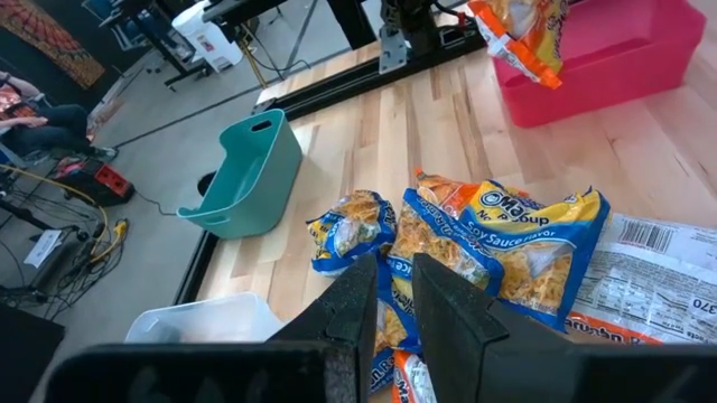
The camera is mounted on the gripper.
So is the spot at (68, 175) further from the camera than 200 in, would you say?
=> no
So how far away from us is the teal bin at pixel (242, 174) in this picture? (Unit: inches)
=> 25.3 in.
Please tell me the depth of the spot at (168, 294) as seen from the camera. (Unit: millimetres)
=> Approximately 1965 mm.
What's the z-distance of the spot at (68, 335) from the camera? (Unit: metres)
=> I'd estimate 2.145 m.
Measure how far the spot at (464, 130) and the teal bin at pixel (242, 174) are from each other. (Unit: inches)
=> approx 15.2 in
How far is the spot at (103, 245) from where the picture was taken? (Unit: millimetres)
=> Roughly 2652 mm from the viewpoint.
